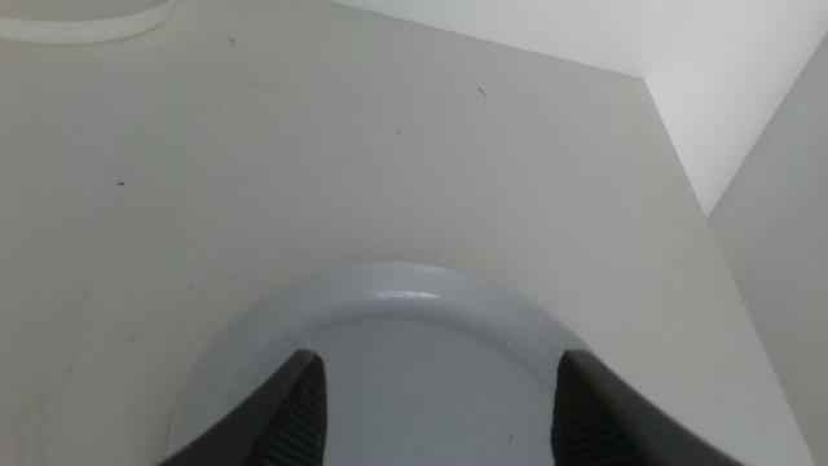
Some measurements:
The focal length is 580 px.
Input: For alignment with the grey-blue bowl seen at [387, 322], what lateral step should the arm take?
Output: 20 millimetres to the left
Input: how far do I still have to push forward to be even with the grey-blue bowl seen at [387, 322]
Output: 149 millimetres
